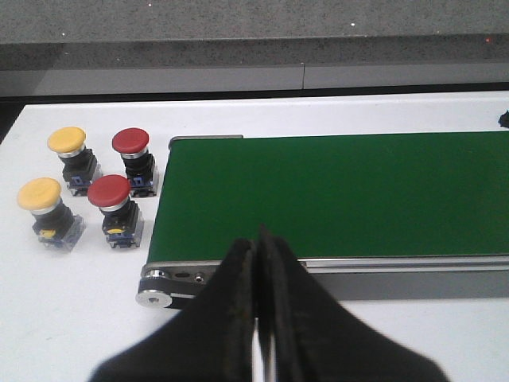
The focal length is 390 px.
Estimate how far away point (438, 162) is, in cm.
38.3
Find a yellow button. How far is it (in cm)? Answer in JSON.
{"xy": [40, 194], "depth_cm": 36.0}
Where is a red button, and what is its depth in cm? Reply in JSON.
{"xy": [130, 141], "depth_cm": 40.9}
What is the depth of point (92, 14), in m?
0.566
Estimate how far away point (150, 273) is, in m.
0.308
